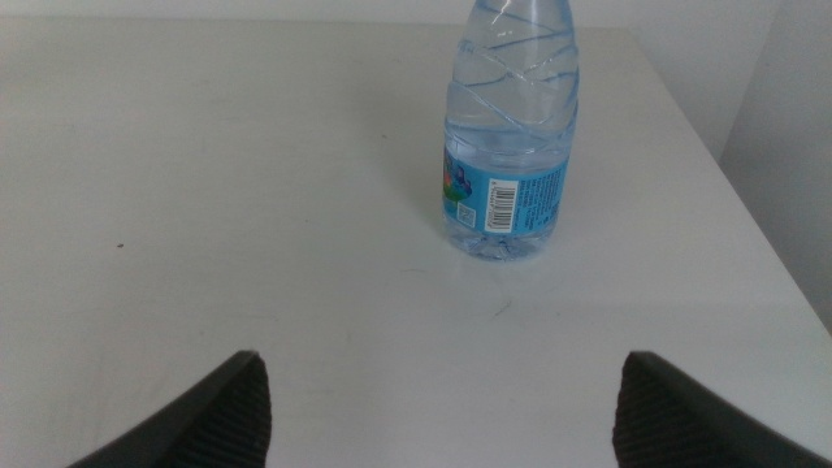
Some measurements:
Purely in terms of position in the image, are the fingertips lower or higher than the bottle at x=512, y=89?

Lower.

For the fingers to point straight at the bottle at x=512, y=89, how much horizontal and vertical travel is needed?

Right: 3.4 cm, up: 4.1 cm.

